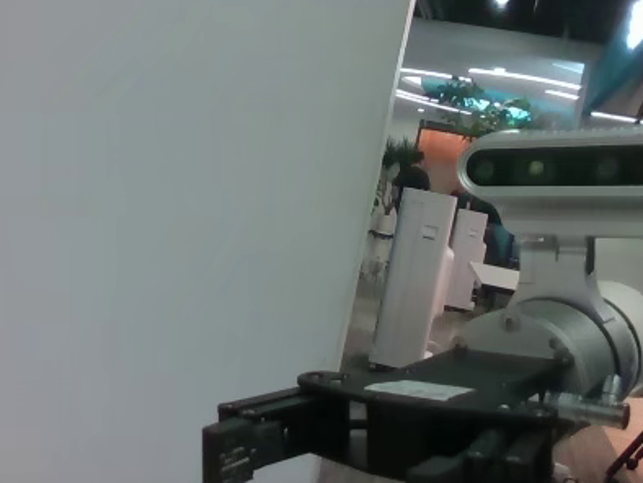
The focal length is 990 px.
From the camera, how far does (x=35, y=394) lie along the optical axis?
78.1 cm

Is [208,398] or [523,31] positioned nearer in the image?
[208,398]

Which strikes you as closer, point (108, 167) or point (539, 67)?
point (108, 167)

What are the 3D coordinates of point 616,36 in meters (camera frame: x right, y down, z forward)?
(1.205, -0.848, 4.205)

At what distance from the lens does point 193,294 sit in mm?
754

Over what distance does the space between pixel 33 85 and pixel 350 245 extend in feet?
0.91

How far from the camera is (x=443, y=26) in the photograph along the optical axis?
4.26 metres

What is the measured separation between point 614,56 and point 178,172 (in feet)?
12.31

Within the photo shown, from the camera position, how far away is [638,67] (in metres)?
4.17

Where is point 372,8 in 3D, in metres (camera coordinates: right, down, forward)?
(0.037, -0.167, 0.713)

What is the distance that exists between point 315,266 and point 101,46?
23.6cm

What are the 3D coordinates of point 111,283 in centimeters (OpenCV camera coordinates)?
(-16.2, 3.3, 76.3)

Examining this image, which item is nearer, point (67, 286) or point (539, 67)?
point (67, 286)

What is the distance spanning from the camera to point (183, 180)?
2.454 ft

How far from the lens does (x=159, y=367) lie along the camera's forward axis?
0.76 m

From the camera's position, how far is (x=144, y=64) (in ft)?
2.44

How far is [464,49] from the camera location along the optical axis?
424.7 cm

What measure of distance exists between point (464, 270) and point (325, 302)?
320.8cm

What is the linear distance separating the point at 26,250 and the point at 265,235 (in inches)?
7.60

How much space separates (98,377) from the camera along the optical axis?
771mm

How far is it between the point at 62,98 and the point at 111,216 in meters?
0.10
